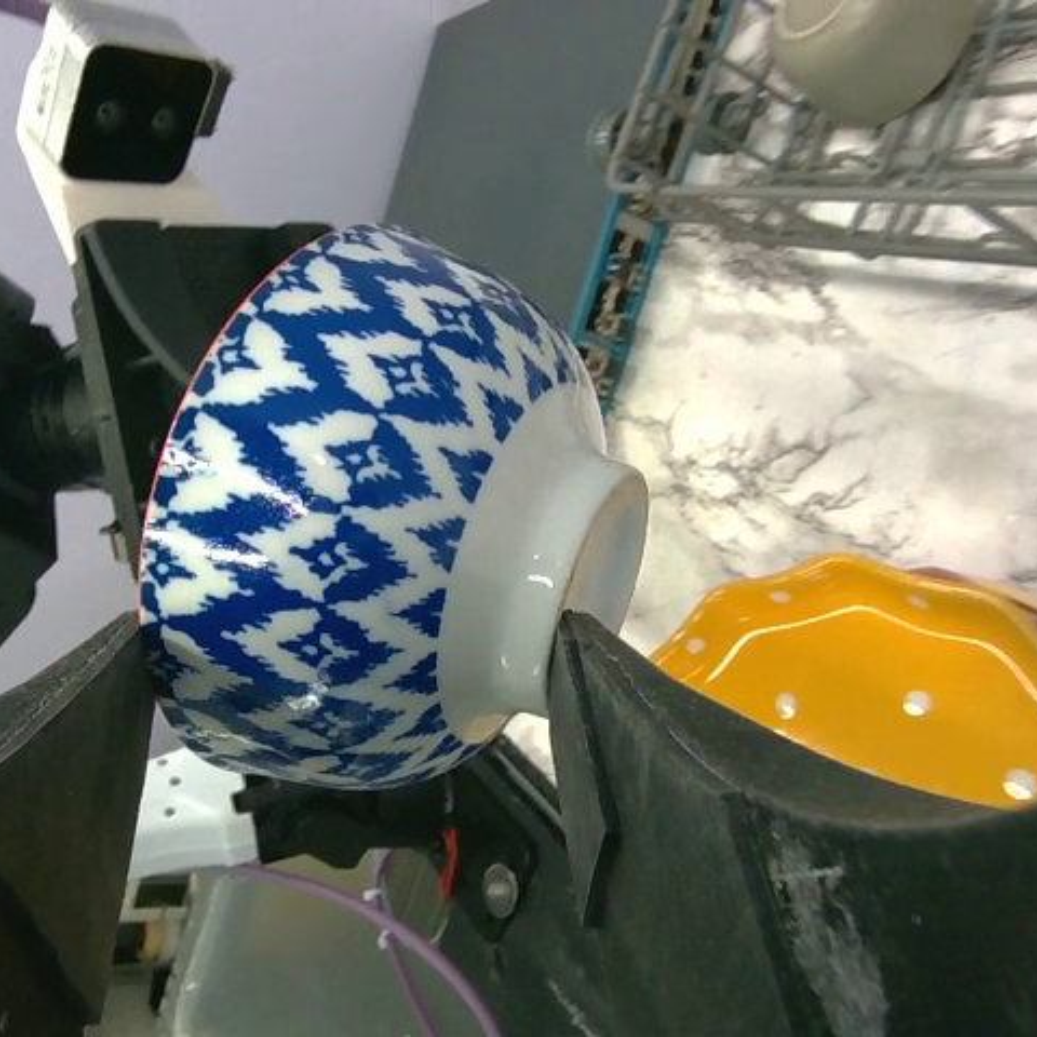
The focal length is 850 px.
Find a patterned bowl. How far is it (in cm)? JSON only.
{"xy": [389, 495], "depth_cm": 12.2}
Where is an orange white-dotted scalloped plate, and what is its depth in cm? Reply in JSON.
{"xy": [914, 679], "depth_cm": 27.6}
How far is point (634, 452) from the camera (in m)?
0.475
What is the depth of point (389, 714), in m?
0.134
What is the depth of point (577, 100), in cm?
50.1
